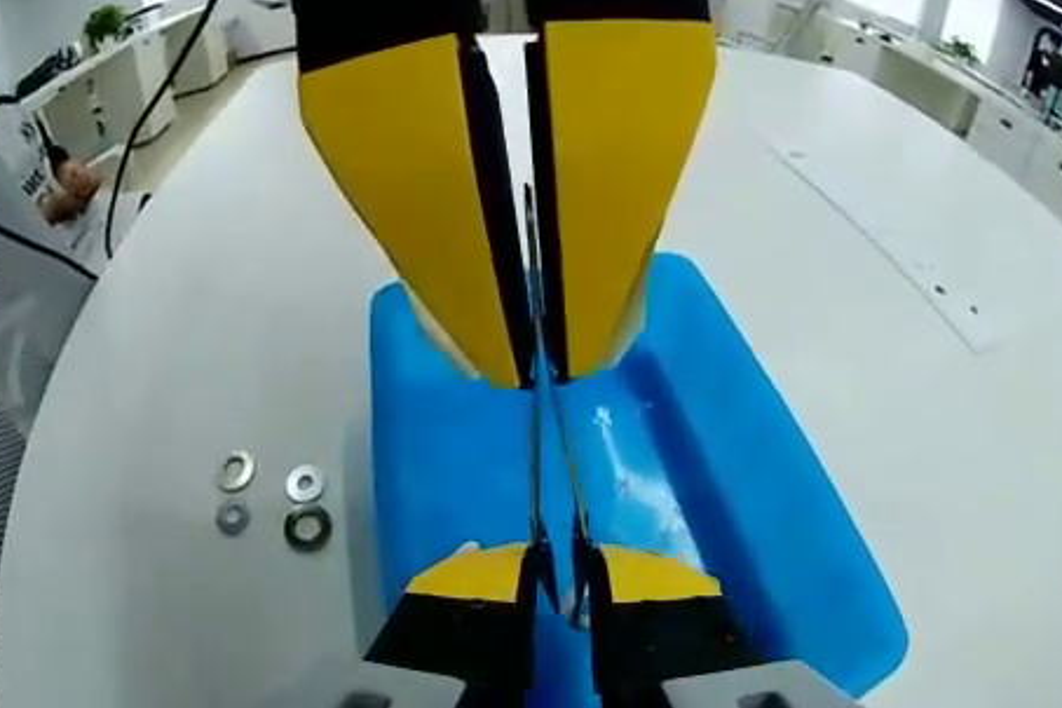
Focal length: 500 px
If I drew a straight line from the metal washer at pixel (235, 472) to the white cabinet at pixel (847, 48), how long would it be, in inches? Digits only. 145.0
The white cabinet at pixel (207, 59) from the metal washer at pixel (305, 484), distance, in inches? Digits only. 177.0
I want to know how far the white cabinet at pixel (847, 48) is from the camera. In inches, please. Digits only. 101.6
